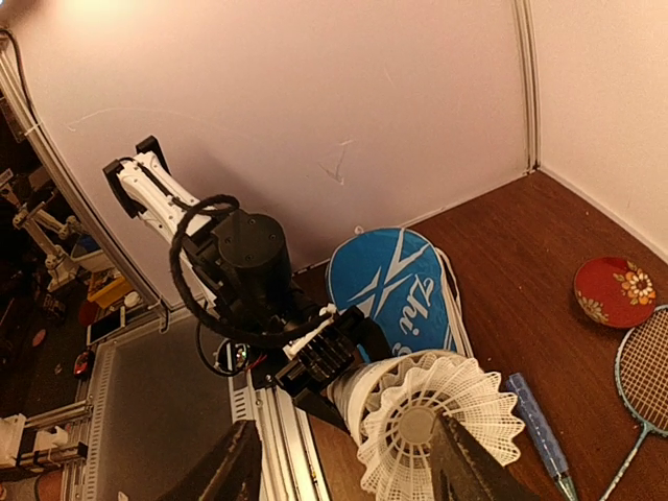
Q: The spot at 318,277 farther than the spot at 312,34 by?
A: 17.9 centimeters
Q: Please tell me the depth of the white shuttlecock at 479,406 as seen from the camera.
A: 13.9 centimeters
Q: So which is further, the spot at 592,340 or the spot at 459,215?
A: The spot at 459,215
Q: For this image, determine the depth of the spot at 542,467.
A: 33.9 centimeters
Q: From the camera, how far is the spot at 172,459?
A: 48.8 centimeters
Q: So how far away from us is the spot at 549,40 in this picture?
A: 58.2 centimeters
